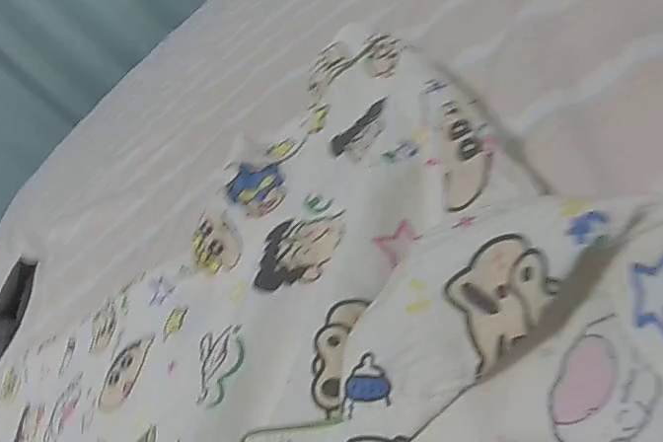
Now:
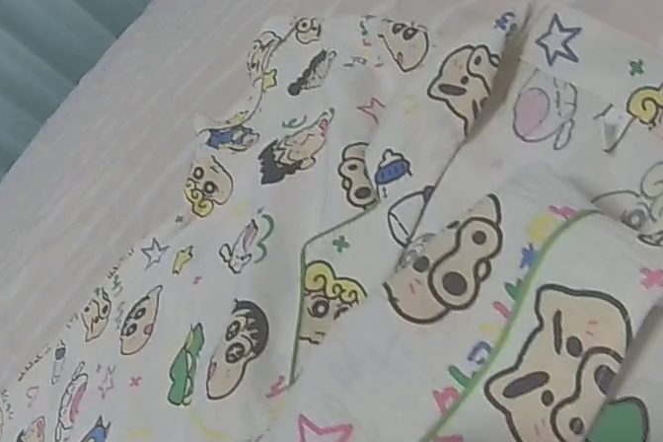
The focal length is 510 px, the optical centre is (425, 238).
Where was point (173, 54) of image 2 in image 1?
[275, 11]
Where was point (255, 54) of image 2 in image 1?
[318, 70]
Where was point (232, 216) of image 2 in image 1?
[228, 296]
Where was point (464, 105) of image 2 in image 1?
[488, 333]
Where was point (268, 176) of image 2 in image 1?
[263, 277]
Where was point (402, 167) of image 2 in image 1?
[380, 388]
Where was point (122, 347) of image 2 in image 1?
[103, 393]
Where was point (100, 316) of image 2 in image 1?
[105, 330]
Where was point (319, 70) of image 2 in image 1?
[368, 131]
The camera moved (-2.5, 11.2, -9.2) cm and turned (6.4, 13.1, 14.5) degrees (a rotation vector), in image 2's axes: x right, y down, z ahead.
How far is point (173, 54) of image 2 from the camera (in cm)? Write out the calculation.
Match in image 1: (275, 11)
Lens distortion: too large to triangulate
Depth ~ 66.2 cm
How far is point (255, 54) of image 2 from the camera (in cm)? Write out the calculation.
Match in image 1: (318, 70)
Lens distortion: too large to triangulate
Depth ~ 41.4 cm
